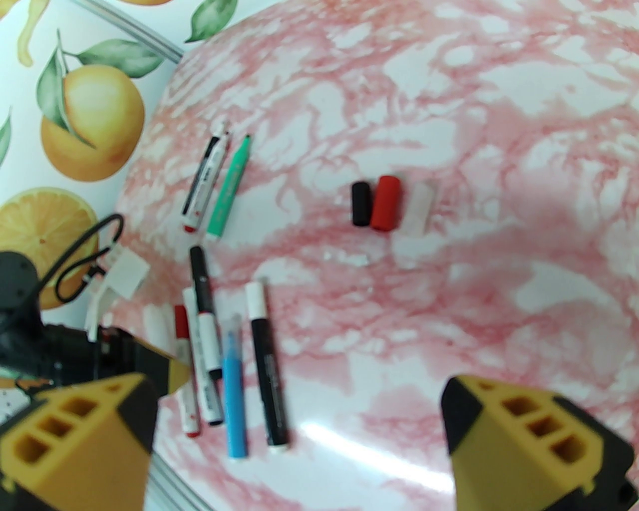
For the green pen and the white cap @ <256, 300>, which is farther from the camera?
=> The green pen
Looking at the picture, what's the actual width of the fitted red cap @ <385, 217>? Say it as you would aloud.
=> Two centimetres
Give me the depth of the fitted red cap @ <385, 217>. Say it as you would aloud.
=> Twenty-two centimetres
